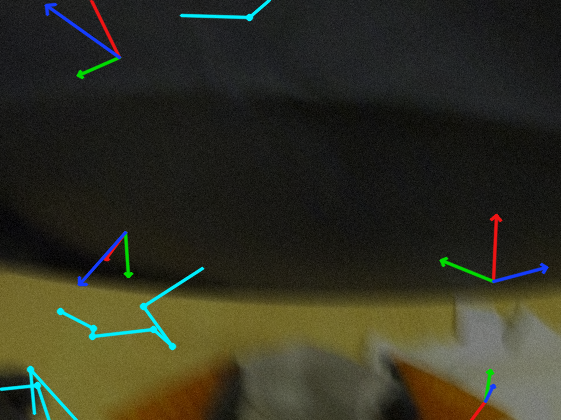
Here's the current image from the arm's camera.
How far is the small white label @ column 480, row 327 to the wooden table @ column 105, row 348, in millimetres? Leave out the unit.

269

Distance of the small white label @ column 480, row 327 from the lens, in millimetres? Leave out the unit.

228

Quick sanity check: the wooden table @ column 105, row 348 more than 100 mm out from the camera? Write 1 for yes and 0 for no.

1

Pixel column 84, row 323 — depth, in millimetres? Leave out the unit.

236

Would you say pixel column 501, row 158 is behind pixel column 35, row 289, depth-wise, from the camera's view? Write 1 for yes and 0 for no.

0

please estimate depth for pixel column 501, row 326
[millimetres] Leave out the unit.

227

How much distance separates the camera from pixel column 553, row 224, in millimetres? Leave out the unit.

205

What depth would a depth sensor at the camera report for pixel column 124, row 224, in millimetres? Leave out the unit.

238

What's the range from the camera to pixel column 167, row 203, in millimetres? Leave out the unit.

221

